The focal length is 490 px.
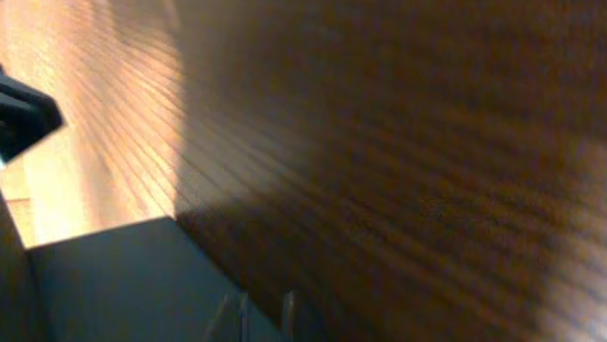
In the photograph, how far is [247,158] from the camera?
7.92 inches

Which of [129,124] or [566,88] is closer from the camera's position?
[566,88]

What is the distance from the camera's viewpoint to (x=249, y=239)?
212 millimetres

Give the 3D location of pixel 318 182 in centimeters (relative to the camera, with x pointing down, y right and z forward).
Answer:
(0.4, 0.5, 16.7)

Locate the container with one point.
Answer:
[127, 321]

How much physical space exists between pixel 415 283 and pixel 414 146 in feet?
0.126

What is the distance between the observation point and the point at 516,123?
0.355 ft

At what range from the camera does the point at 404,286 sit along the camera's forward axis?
144mm

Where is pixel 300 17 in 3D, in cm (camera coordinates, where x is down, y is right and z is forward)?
(-5.0, -0.1, 15.8)

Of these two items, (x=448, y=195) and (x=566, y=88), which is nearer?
(x=566, y=88)

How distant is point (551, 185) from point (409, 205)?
3.8cm

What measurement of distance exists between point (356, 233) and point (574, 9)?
0.279ft

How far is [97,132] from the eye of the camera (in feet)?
1.303

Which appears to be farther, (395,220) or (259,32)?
(259,32)

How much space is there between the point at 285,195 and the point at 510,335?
89 millimetres

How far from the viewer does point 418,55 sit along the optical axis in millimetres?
125

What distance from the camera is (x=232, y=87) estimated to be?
0.201 m

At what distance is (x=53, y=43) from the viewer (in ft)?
1.587
